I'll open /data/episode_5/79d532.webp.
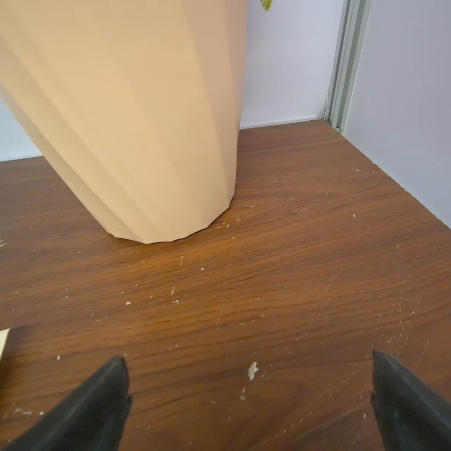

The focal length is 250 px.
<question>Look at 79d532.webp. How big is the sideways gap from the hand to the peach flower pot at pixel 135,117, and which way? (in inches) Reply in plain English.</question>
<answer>Around 2.7 inches to the left.</answer>
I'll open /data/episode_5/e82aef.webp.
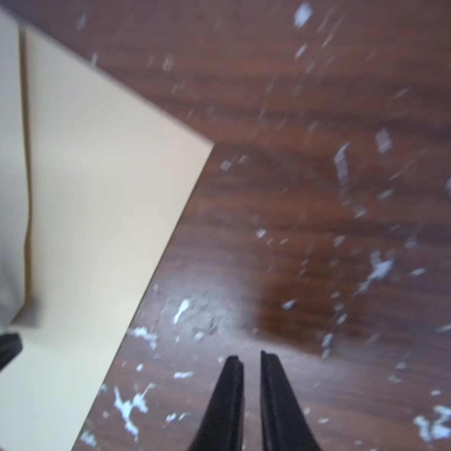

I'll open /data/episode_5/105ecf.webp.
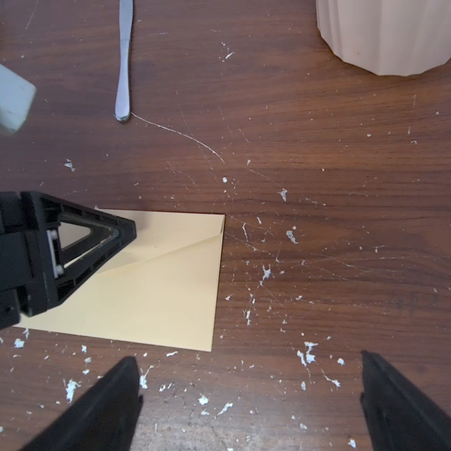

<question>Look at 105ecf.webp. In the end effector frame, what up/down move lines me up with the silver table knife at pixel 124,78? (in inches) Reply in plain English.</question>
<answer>Just 4.0 inches up.</answer>
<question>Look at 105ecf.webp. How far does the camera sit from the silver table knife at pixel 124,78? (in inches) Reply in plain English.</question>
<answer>Roughly 12.9 inches.</answer>
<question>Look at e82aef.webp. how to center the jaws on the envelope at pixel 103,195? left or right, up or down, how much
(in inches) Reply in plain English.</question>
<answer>It needs 2.8 inches to the left and 1.6 inches up.</answer>
